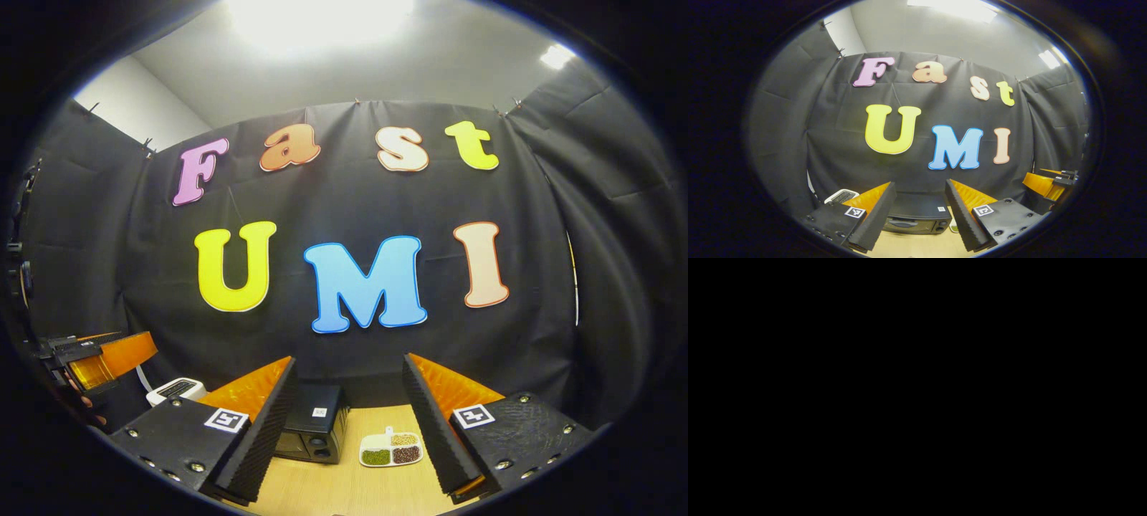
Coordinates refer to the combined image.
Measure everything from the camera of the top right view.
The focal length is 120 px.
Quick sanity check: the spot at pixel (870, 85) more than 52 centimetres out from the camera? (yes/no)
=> Yes.
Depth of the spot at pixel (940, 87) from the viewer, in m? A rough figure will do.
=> 0.75 metres.
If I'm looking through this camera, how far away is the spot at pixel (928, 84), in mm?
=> 754 millimetres.
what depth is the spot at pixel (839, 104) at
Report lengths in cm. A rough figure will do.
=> 68 centimetres.
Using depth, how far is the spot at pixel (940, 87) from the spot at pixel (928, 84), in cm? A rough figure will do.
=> 9 centimetres.
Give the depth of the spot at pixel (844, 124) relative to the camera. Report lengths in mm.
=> 667 millimetres.
